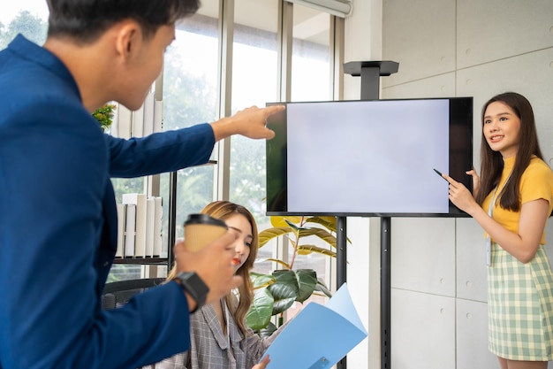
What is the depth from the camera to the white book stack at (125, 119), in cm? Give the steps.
Edge pixels: (124, 106), (123, 137)
Physical size across the line of sight ≈ 15.7 cm
Size in the image = sqrt((124 - 123)^2 + (137 - 106)^2) = 31 px
Focal length ≈ 510 px
Depth = focal length * physical size / size in the image = 510 * 15.7 / 31 = 258.3 cm
